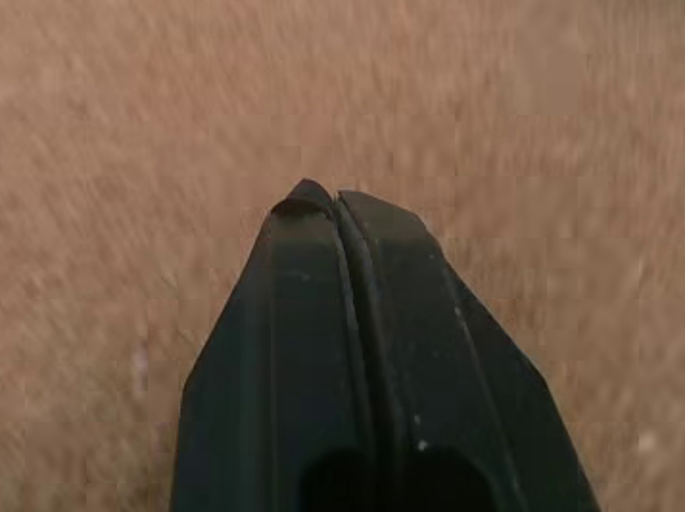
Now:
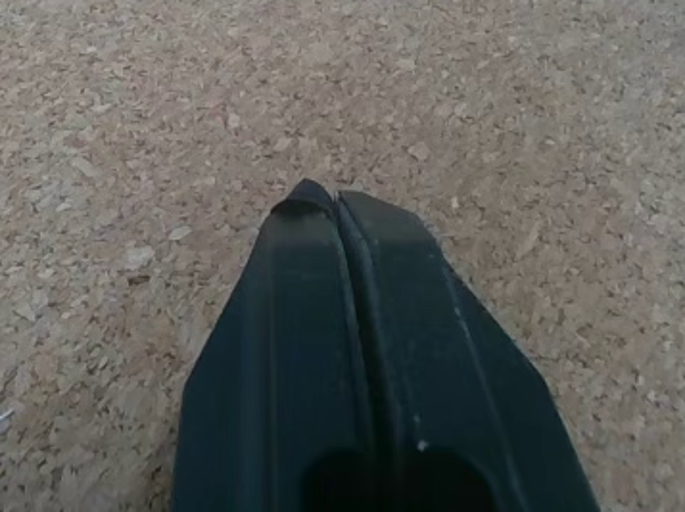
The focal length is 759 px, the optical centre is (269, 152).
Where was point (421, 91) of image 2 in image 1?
[539, 130]
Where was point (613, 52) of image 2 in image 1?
out of view
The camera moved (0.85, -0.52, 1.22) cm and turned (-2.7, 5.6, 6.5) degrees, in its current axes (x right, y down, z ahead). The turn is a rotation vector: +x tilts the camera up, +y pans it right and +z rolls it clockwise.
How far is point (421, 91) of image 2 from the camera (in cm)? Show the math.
In image 1: (539, 130)
Lens distortion: small
With the camera's turn undone = (539, 130) rotated by (2.7, -5.6, -6.5) degrees = (453, 70)
Shift in x = 453 - 421 = 32 px
Pixels from centre = 453 - 269 = 184 px
Depth = (focal length * move right - pixels from centre * move ahead) / shift = (759 * 0.85 - 184 * 1.22) / 32 = (645.15 - 224.48) / 32 = 420.67 / 32 = 13.1 cm
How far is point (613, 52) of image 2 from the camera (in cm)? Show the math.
In image 1: out of view, so can't triangulate
Depth by eye ~ 14.2 cm
